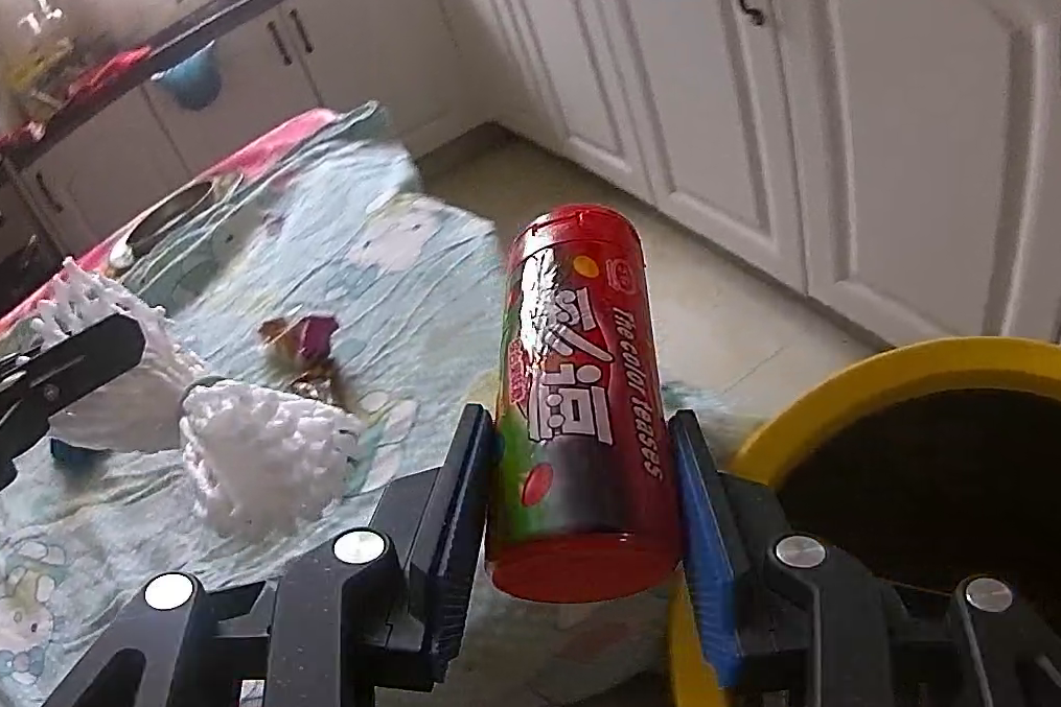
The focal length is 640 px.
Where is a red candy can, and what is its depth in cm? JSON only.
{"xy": [581, 524], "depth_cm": 9.4}
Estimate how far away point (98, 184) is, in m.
1.35
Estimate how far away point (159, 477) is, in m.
0.31
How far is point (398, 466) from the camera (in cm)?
28.1
